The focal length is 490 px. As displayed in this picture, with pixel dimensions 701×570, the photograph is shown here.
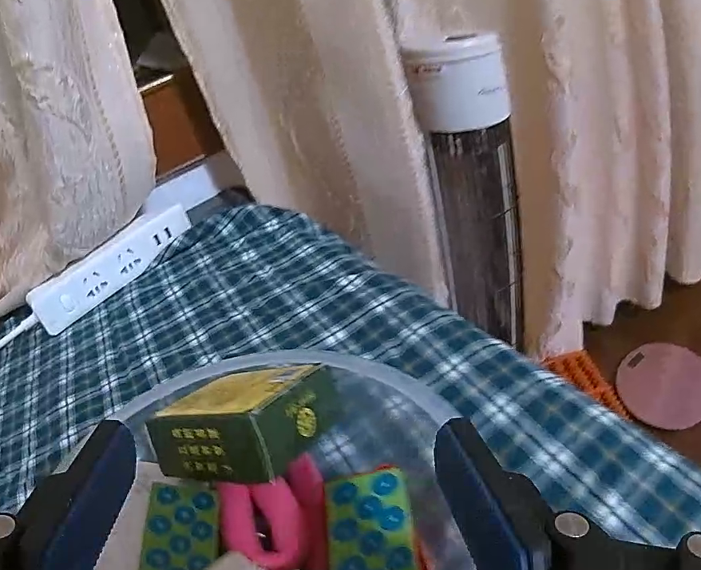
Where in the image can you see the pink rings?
(275, 511)

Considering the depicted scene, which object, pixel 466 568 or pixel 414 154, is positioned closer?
pixel 466 568

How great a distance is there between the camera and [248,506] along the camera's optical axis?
19.4 centimetres

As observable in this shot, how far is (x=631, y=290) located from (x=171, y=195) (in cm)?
116.2

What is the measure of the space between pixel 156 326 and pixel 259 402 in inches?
8.88

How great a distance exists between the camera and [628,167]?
3.121 ft

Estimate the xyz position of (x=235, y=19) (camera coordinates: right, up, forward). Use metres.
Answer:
(-0.122, 0.303, 0.489)

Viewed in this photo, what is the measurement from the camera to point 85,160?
375 mm

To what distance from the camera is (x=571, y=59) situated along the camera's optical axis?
63.9 cm

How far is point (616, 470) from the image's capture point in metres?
0.184

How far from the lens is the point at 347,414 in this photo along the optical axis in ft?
0.842

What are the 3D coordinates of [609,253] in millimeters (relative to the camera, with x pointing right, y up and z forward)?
(617, 76, 1050)

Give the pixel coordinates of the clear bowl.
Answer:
(412, 397)

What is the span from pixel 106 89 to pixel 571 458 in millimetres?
443

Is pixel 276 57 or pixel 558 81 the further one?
pixel 558 81

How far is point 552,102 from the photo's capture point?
681 millimetres

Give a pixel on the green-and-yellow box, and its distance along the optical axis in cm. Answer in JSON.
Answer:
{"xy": [248, 425], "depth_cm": 18.0}

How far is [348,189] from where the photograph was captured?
560 mm

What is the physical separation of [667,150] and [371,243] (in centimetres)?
82.1

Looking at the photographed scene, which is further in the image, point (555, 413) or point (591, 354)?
point (591, 354)
